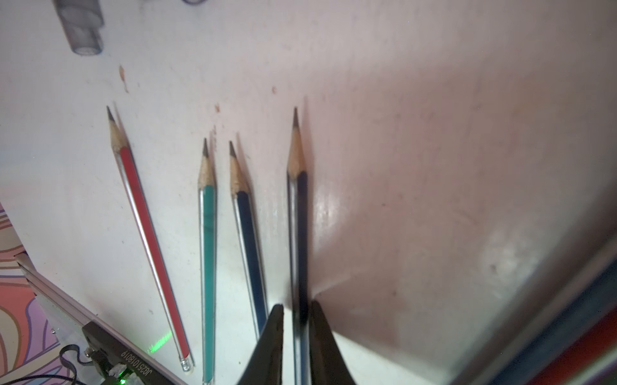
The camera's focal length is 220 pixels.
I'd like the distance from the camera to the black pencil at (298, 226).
0.081 metres.
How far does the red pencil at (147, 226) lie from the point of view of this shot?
0.132 metres.
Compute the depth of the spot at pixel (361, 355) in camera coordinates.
0.093 metres.
